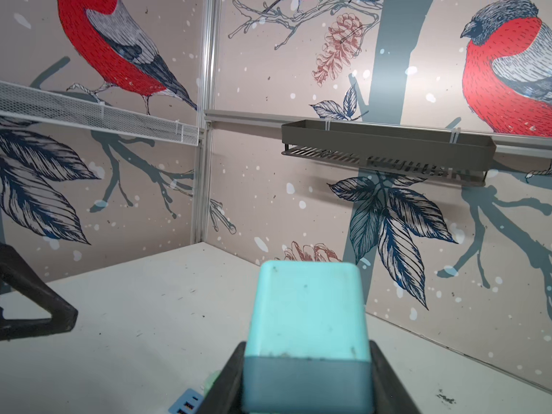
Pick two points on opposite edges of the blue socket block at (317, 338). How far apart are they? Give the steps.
True size ≈ 3.9 cm
Endpoints: (248, 336), (367, 340)
Size in pixels = √((367 - 248)² + (340 - 336)²) = 119 px
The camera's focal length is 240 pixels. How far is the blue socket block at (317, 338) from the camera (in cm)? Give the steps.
Depth = focal length × true size / size in pixels = 240 × 3.9 / 119 = 7.9 cm
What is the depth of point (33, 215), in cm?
54.0
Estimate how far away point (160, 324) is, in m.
0.461
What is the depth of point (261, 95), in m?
0.752
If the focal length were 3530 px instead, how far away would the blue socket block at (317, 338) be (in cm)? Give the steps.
Depth = focal length × true size / size in pixels = 3530 × 3.9 / 119 = 115.7 cm
